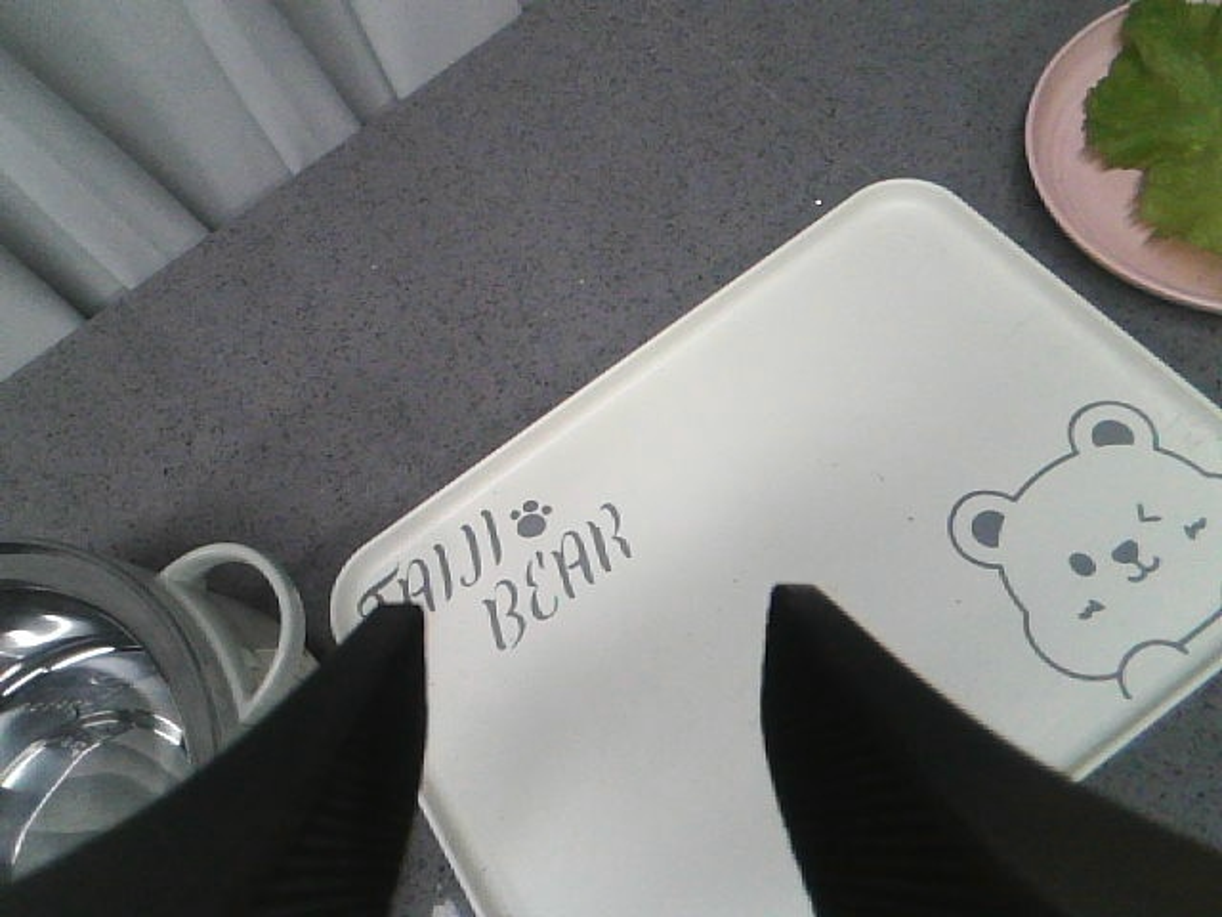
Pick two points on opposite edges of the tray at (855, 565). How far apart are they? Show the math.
True span ≈ 37.8 cm
Edge pixels: (450, 856), (1149, 355)
Apparent span = √((1149 − 450)² + (856 − 355)²) = 860 px
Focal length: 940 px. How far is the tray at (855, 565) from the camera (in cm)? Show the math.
Distance from the camera = focal length × true span / apparent span = 940 × 37.8 / 860 = 41.3 cm
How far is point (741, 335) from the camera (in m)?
0.487
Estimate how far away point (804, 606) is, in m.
0.110
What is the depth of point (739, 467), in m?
0.458
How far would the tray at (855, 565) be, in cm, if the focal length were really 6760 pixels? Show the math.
Distance from the camera = focal length × true span / apparent span = 6760 × 37.8 / 860 = 297.1 cm
